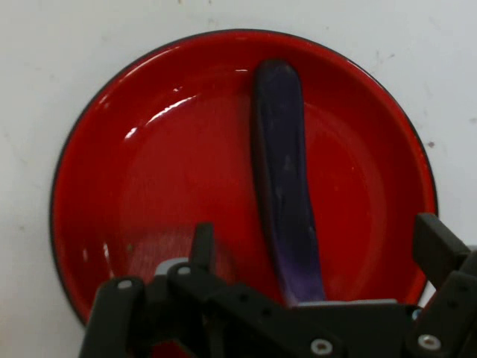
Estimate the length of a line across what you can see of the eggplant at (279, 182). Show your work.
Actual size ≈ 3.6 cm
Opposite edges: (255, 185), (307, 179)
Apparent size = √((307 − 255)² + (185 − 179)²) = 52 px
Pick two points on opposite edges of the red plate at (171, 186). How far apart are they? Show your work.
Actual size ≈ 23.6 cm
Opposite edges: (55, 183), (427, 160)
Apparent size = √((427 − 55)² + (183 − 160)²) = 373 px
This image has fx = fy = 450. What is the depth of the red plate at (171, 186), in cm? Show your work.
Depth = focal length × actual size / apparent size = 450 × 23.6 / 373 = 28.5 cm
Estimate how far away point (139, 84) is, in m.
0.314
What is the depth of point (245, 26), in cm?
36.5
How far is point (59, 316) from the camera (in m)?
0.287
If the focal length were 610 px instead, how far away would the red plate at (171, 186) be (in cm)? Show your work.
Depth = focal length × actual size / apparent size = 610 × 23.6 / 373 = 38.6 cm
